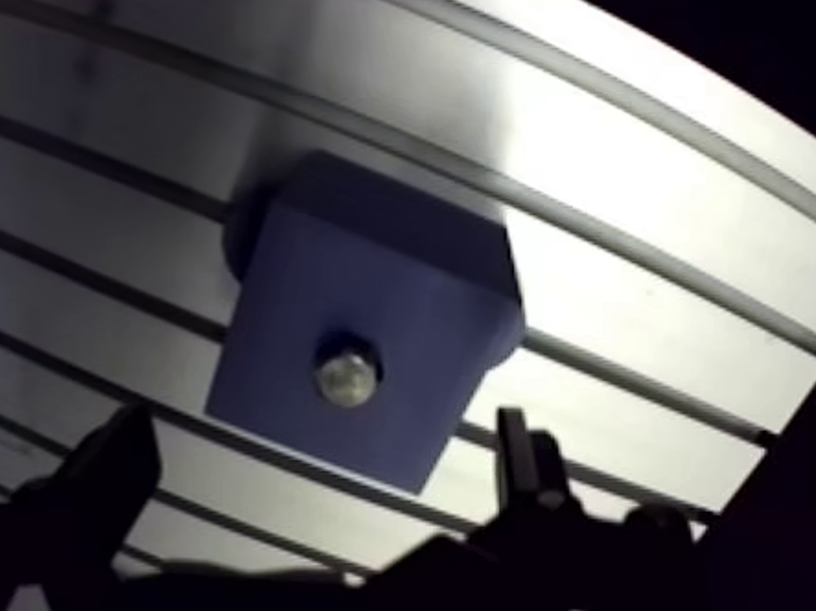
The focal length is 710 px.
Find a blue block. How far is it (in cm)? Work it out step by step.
Position in the image: (380, 269)
Edge pixels: (243, 274), (485, 372)
Span in pixels = √((485 - 243)² + (372 - 274)²) = 261 px
True span ≈ 7.4 cm
Distance = focal length · true span / span in pixels = 710 · 7.4 / 261 = 20.1 cm
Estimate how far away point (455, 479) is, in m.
0.309
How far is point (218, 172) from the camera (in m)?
0.247
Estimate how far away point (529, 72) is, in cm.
22.9
